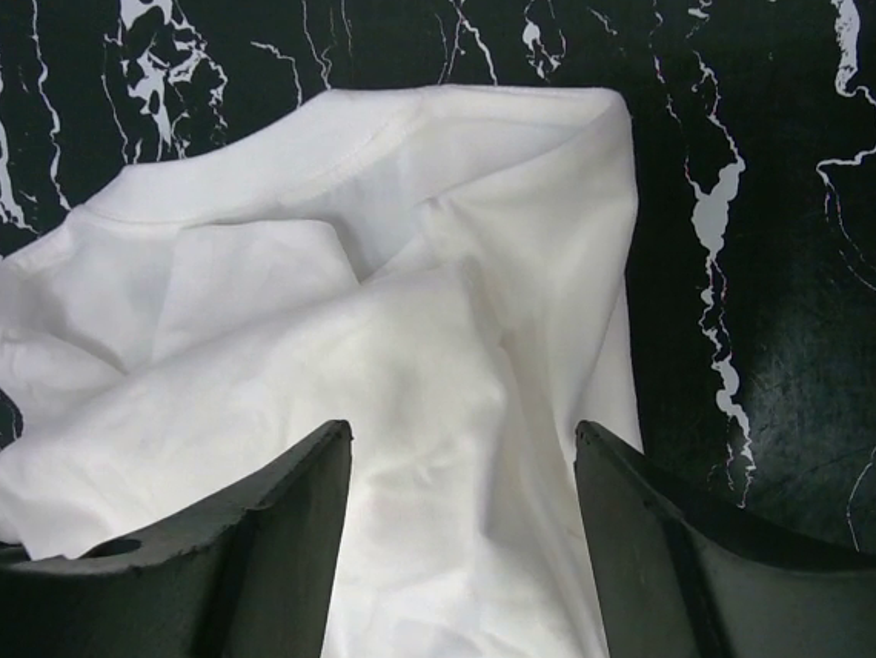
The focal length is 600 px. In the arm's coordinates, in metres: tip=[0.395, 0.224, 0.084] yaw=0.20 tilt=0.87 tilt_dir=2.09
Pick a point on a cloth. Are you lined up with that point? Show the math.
Cloth: pixel (392, 263)
Spot straight below the gripper: (492, 420)
Offset right in the picture ≈ -0.039 m
Offset up in the picture ≈ 0.048 m
Picture right, in the arm's axes = (cos(yaw), sin(yaw)) = (cos(0.20), sin(0.20)) = (0.980, 0.199)
Picture up, in the arm's axes = (-sin(yaw), cos(yaw)) = (-0.199, 0.980)
Move = offset right × picture right + offset up × picture up = -0.039 × (0.980, 0.199) + 0.048 × (-0.199, 0.980) = (-0.048, 0.039) m
Goal = tip + move = (0.395, 0.224) + (-0.048, 0.039) = (0.347, 0.263) m
Distance to move = √((-0.048)² + 0.039²) = 0.062 m
Lined up (within 0.02 m)? 0.062 ≥ 0.02, so no
